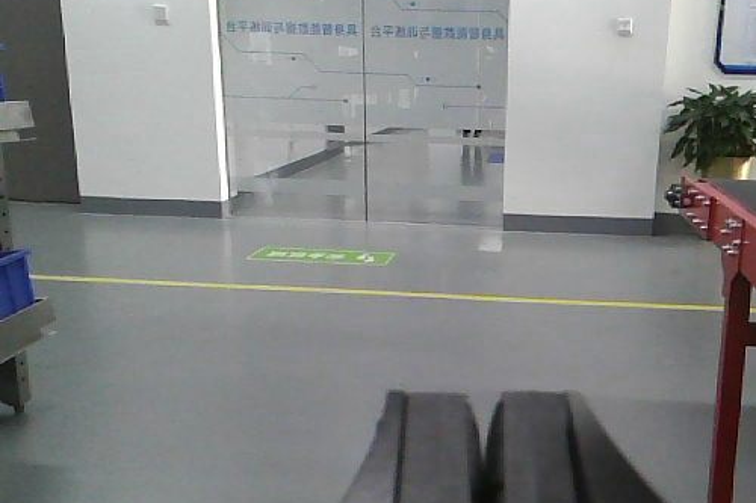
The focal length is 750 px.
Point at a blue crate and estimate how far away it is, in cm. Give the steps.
Location: (15, 274)
Opposite edges: (17, 249), (17, 310)
Size in pixels = 310 - 249 = 61 px
Actual size: about 15.9 cm
Distance from the camera = focal length * actual size / size in pixels = 750 * 15.9 / 61 = 195.5 cm
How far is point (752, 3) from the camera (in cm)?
434.4
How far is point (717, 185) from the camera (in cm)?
175.6
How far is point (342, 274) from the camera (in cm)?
352.5
